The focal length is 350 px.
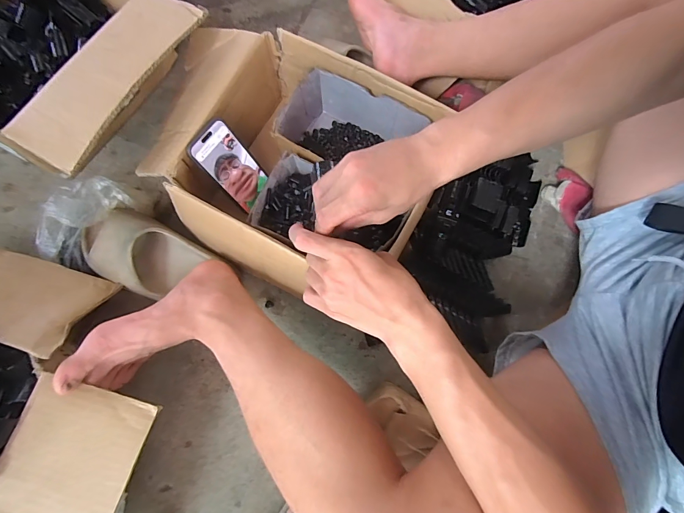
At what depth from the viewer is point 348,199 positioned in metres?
0.307

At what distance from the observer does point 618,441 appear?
335 mm

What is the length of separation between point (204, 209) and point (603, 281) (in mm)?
518

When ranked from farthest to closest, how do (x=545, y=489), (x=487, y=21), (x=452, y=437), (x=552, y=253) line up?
1. (x=552, y=253)
2. (x=487, y=21)
3. (x=452, y=437)
4. (x=545, y=489)

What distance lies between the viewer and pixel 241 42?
522 mm

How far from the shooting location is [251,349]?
0.397 metres

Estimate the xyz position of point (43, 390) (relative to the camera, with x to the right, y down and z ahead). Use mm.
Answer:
(-329, 148, 382)

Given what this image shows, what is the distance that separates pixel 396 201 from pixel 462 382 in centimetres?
16.5

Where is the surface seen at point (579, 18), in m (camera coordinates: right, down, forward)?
(0.309, -0.310, 0.451)

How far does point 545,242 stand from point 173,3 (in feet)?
2.296

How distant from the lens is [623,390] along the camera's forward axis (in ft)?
1.197

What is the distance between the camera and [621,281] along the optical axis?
0.424 meters

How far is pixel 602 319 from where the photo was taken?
16.25 inches

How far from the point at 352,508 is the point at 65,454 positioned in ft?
1.021

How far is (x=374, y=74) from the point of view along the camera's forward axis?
51.4cm

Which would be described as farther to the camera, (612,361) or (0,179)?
(0,179)

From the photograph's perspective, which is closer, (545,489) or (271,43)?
(545,489)

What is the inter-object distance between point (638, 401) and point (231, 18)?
908 mm

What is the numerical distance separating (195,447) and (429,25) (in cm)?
72.7

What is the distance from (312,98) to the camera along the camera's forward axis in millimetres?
581

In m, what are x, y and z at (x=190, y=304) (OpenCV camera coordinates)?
(-0.190, 0.060, 0.433)

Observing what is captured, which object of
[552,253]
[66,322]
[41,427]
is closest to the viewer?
[41,427]

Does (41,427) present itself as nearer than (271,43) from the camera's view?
Yes
